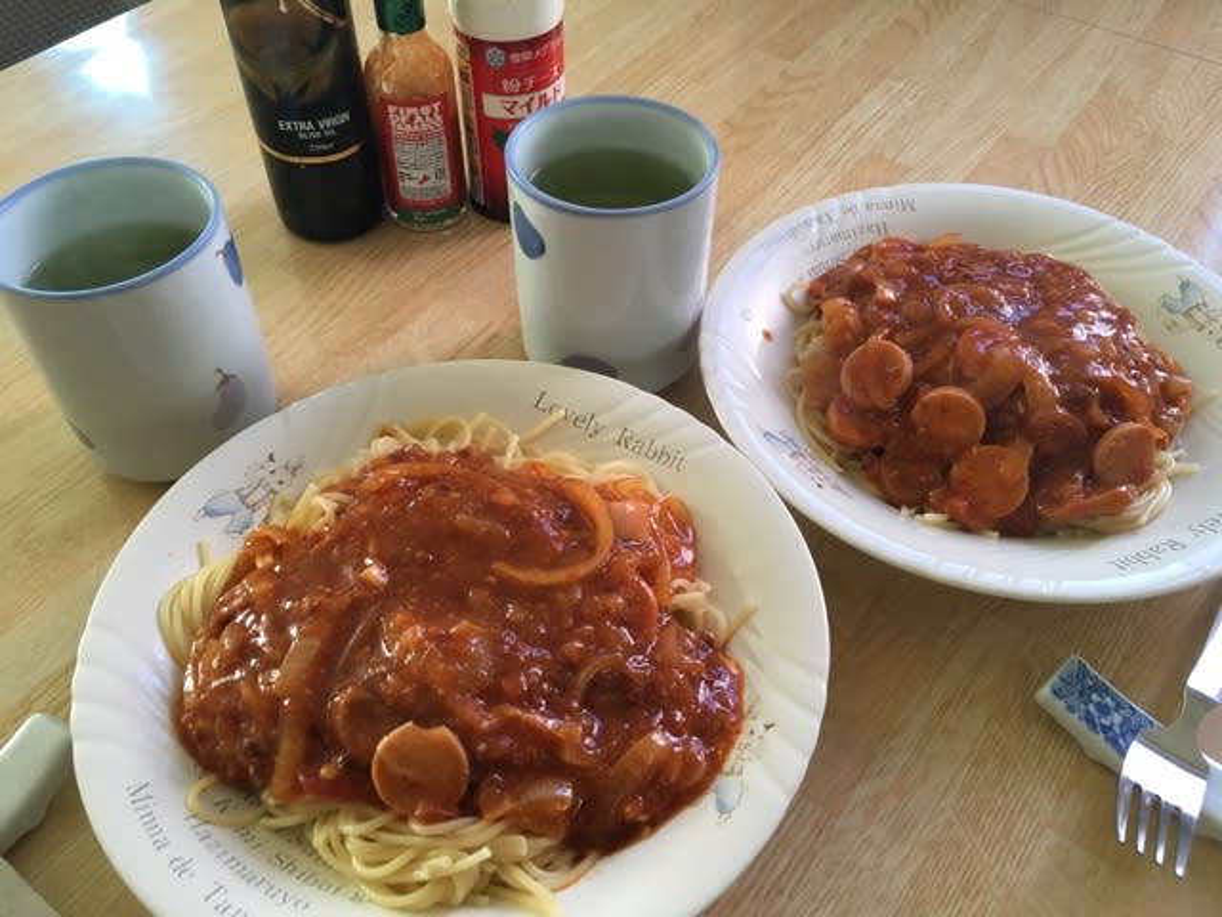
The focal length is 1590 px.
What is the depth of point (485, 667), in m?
0.45
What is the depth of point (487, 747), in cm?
44.7
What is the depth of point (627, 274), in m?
0.52
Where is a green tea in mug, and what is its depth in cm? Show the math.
Pixel: (109, 256)
Edge pixels: (25, 281), (197, 232)
Size in the image = √((197 − 25)² + (281 − 232)²) = 179 px
True size ≈ 5.9 cm
Distance = focal length × true size / size in the image = 1590 × 5.9 / 179 = 52.4 cm
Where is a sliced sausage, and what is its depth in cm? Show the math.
Pixel: (421, 770)
Edge pixels: (373, 761), (468, 780)
Size in the image = √((468 − 373)² + (780 − 761)²) = 97 px
True size ≈ 2.7 cm
Distance = focal length × true size / size in the image = 1590 × 2.7 / 97 = 44.3 cm
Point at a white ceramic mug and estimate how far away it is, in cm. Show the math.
Pixel: (613, 249)
Edge pixels: (606, 96), (625, 379)
Size in the image = √((625 − 606)² + (379 − 96)²) = 284 px
True size ≈ 9.6 cm
Distance = focal length × true size / size in the image = 1590 × 9.6 / 284 = 53.7 cm
